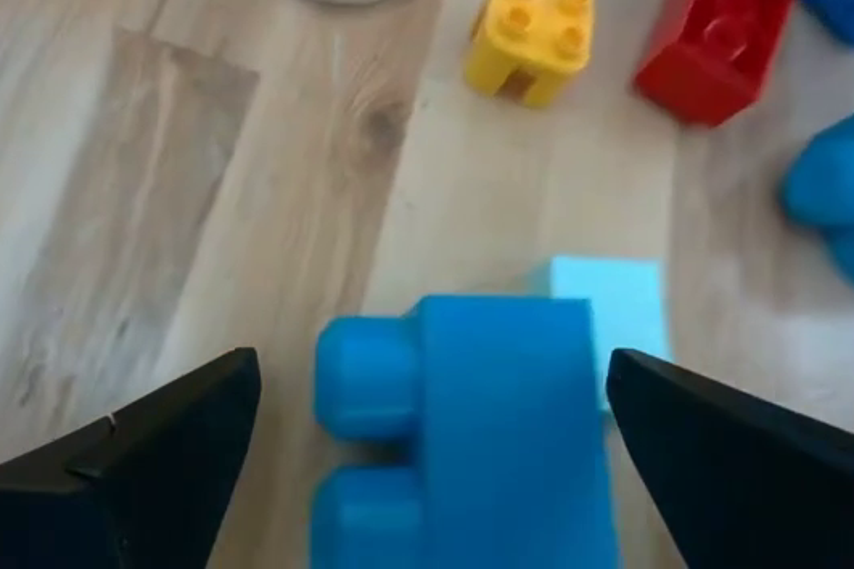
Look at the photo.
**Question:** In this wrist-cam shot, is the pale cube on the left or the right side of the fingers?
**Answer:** That's right.

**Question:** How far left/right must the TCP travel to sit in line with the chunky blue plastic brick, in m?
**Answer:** From here, 0.007 m to the right.

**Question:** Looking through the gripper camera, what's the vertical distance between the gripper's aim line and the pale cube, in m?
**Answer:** It's 0.004 m up.

